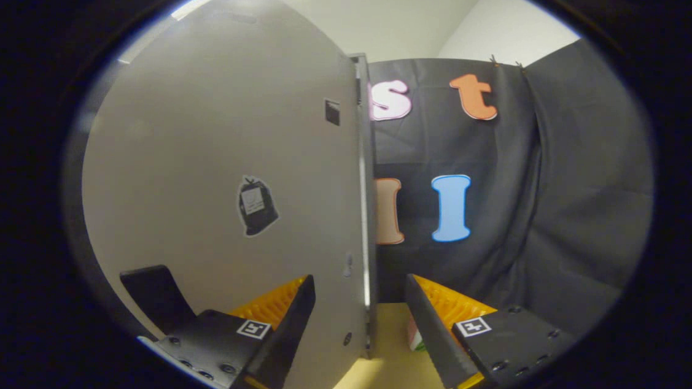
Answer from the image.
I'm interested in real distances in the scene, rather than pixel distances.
What is the distance between pixel 393,270 and pixel 438,75, measured point to point? A rough figure will do.
roughly 1017 mm

What is the distance between pixel 417,161 and pixel 469,75, measured point to point? A rough figure will do.
roughly 537 mm

What is the distance between pixel 489,227 and pixel 402,123, measured point to point? A rough figure will do.
roughly 604 mm

Let me know the depth of pixel 438,75. A rough figure will do.
roughly 661 mm

Checking: how far is pixel 393,270 from my camera right now? A rough figure will do.
roughly 814 mm

Camera distance of pixel 417,161? A rough figure will do.
roughly 738 mm

